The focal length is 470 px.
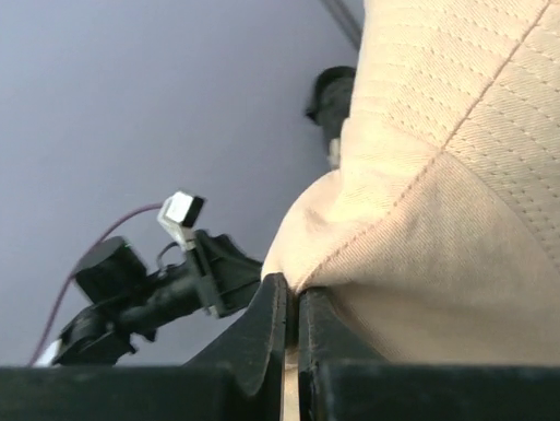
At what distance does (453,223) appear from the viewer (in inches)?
4.98

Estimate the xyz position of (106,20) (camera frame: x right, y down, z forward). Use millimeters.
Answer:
(-284, -311, 795)

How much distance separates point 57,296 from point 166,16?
536mm

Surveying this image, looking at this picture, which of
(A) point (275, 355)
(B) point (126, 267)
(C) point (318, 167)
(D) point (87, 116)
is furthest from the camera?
(C) point (318, 167)

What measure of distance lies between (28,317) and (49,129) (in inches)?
13.46

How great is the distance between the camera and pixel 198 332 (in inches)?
39.65

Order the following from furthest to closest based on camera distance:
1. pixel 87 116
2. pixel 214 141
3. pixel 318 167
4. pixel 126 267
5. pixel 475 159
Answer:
1. pixel 318 167
2. pixel 214 141
3. pixel 87 116
4. pixel 126 267
5. pixel 475 159

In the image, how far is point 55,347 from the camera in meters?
0.578

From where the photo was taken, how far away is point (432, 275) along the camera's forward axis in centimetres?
12.7

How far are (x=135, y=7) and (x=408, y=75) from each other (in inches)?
30.78

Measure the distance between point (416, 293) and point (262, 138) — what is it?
2.732ft

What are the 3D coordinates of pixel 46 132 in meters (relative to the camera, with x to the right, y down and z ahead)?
(-0.387, -0.128, 0.805)

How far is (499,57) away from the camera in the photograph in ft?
0.408

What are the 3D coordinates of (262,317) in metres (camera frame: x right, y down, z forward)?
(-0.004, 0.023, 0.102)

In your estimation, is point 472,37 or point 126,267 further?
point 126,267

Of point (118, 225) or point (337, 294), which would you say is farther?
point (118, 225)

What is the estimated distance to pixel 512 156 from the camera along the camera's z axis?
4.89 inches

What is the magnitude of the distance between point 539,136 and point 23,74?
2.720ft

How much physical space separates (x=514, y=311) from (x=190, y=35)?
2.690 ft

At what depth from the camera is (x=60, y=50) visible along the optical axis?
78.2 centimetres

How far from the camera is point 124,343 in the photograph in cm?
55.9

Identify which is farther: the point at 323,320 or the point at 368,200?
the point at 368,200

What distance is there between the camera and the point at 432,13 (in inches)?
5.28
